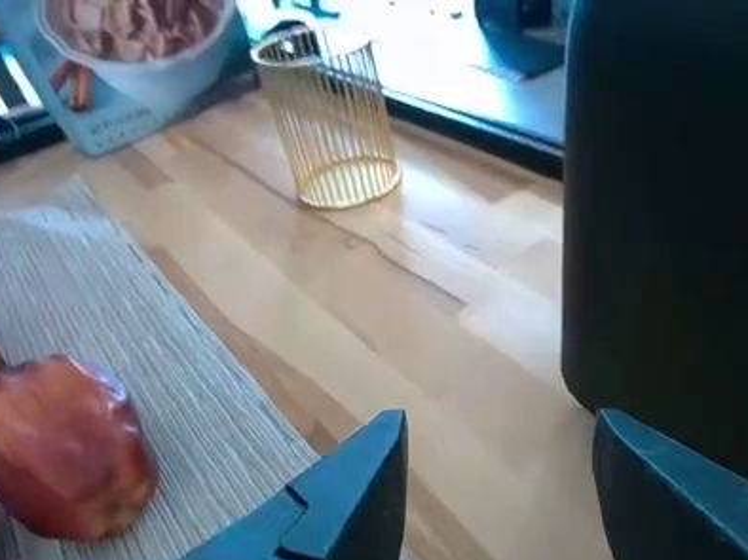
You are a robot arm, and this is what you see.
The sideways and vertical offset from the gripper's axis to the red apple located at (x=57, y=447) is 0.16m left and 0.06m down.
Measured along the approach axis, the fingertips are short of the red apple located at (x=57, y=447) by 0.10m.
